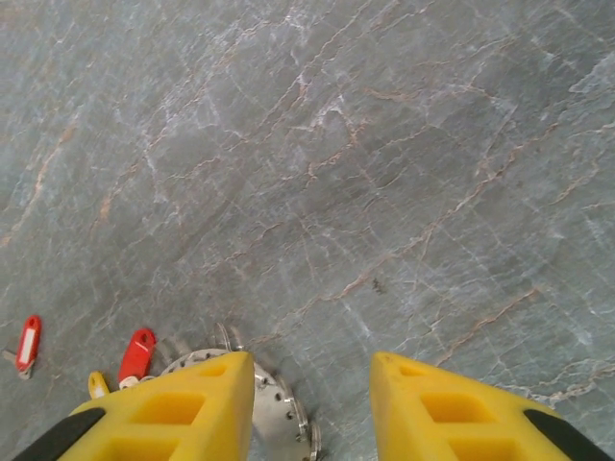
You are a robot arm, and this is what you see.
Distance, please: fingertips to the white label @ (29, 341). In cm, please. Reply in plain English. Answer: 35.5 centimeters away.
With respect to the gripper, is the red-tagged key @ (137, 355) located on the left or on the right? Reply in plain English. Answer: Left!
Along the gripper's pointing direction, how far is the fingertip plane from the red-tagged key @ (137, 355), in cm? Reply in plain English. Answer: Roughly 12.9 centimeters.
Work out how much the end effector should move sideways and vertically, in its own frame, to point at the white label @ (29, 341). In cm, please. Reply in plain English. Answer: The alignment correction needed for the white label @ (29, 341) in the gripper frame is 25.3 centimeters to the left and 16.5 centimeters down.
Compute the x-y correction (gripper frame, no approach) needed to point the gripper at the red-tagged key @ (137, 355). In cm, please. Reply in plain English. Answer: Move 12.3 centimeters to the left and 12.4 centimeters down.
